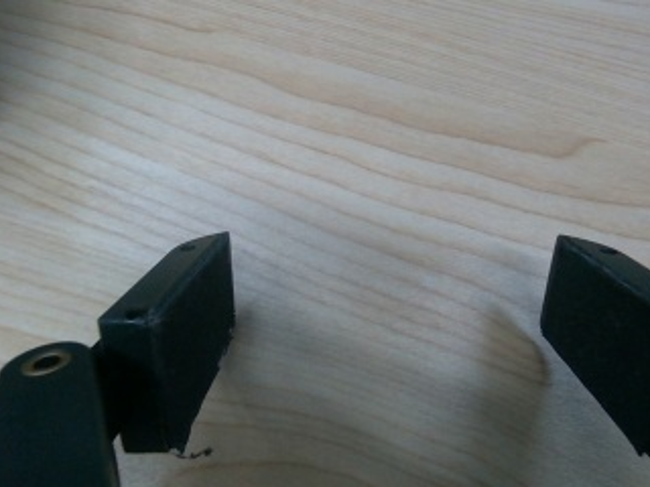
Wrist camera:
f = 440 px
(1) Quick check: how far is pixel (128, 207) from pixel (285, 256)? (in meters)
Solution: 0.045 meters or so.
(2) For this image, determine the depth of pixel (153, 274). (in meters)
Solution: Roughly 0.074 meters.
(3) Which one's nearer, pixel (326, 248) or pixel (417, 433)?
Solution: Pixel (417, 433) is nearer the lens.
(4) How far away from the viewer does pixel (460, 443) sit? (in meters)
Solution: 0.094 meters or so.
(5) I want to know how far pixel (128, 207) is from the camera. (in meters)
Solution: 0.121 meters.
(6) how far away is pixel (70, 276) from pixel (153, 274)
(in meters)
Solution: About 0.051 meters apart.
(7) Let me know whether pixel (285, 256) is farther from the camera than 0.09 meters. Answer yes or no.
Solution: yes
